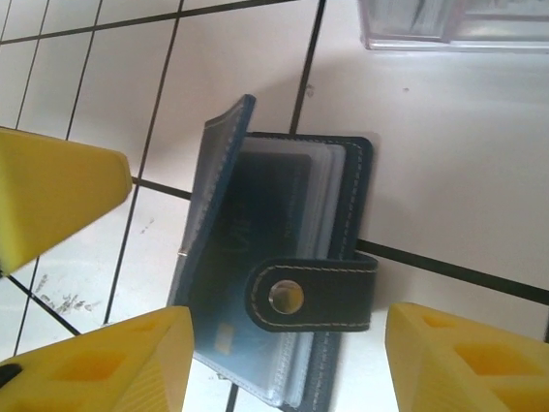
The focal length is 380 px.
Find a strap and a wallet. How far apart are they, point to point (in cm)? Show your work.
Strap: pixel (333, 301), depth ≈ 10.9 cm
Wallet: pixel (273, 280), depth ≈ 10.6 cm
Gap across the image ≈ 1.8 cm
Depth gap = 10.9 − 10.6 = 0.3 cm
Distance = √(gap across the image² + depth gap²) = √(1.8² + 0.3²) = 1.8 cm
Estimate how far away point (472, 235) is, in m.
0.117
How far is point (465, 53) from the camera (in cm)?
12.6
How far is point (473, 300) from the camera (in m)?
0.114
